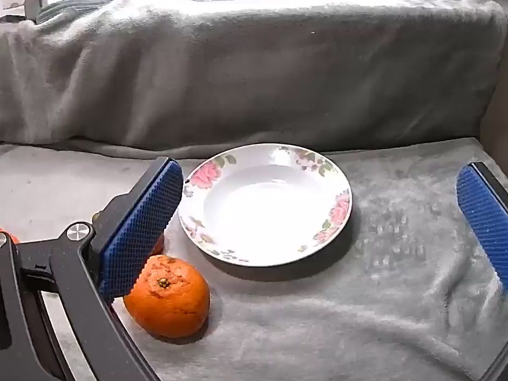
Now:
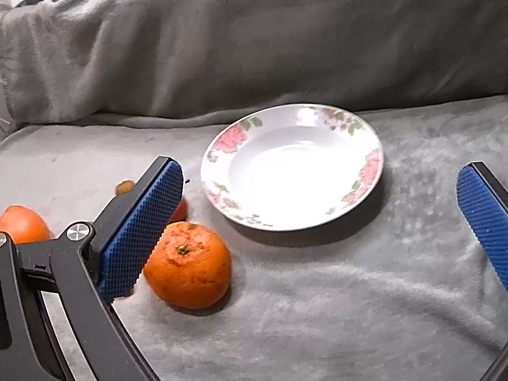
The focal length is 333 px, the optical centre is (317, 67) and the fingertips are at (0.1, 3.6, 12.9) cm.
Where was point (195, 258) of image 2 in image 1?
[176, 290]
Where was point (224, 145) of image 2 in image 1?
[200, 180]
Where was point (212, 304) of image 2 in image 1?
[192, 333]
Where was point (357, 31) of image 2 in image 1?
[331, 77]
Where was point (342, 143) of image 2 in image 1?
[313, 183]
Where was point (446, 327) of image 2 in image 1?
[414, 355]
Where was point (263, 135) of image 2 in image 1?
[237, 173]
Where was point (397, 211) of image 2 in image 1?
[365, 248]
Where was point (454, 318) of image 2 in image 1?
[421, 346]
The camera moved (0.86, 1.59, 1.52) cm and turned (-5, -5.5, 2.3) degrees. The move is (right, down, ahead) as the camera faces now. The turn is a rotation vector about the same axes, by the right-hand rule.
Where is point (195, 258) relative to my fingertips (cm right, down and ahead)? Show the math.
Match in image 1: (176, 290)
Lens distortion: too large to triangulate
Depth by eye ≈ 19.8 cm
Right of the camera ≈ -8.7 cm
Down from the camera ≈ 13.6 cm
From the fingertips = (right, down, depth) - fingertips = (-8.7, 13.6, 19.8) - (0.1, 3.6, 12.9) = (-8.8, 10.0, 6.9) cm
Between the fingers? no
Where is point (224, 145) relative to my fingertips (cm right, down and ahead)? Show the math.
Match in image 1: (200, 180)
Lens distortion: too large to triangulate
Depth by eye ≈ 34.5 cm
Right of the camera ≈ -10.1 cm
Down from the camera ≈ 8.4 cm
From the fingertips = (right, down, depth) - fingertips = (-10.1, 8.4, 34.5) - (0.1, 3.6, 12.9) = (-10.2, 4.8, 21.6) cm
Between the fingers? no
